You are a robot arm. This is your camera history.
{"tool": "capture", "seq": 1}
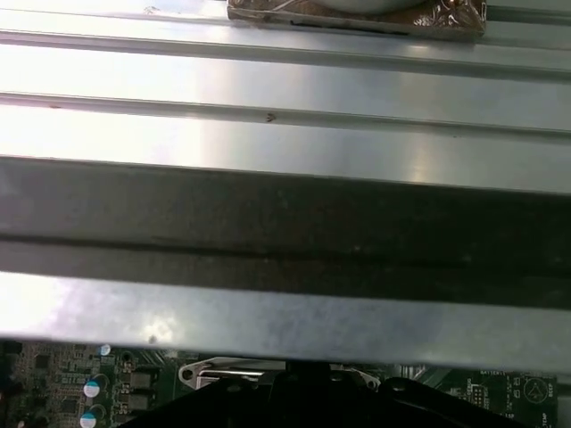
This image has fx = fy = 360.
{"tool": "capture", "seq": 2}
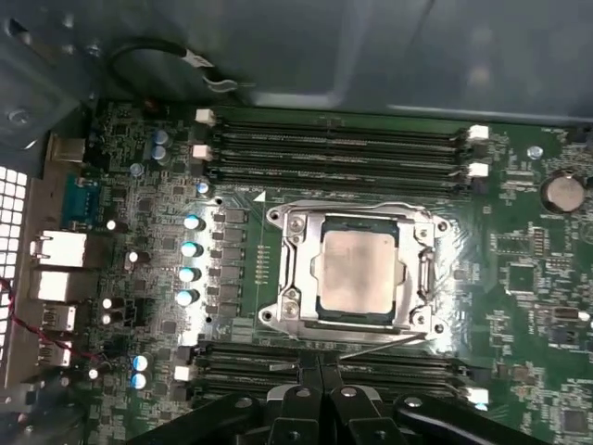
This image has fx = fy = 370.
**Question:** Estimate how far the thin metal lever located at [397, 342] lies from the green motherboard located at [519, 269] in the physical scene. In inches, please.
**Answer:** Close to 3.2 inches.

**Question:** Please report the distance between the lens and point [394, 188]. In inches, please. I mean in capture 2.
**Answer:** It's roughly 8.1 inches from the lens.

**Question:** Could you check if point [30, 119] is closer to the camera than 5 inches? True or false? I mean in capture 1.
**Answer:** False.

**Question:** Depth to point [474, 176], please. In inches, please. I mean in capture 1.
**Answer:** 8.5 inches or so.

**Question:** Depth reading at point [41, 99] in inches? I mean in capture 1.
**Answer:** Maybe 8.6 inches.

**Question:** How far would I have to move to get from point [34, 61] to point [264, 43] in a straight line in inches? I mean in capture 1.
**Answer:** 5.6 inches or so.

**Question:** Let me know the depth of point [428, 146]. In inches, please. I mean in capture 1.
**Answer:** Point [428, 146] sits about 8.7 inches away.

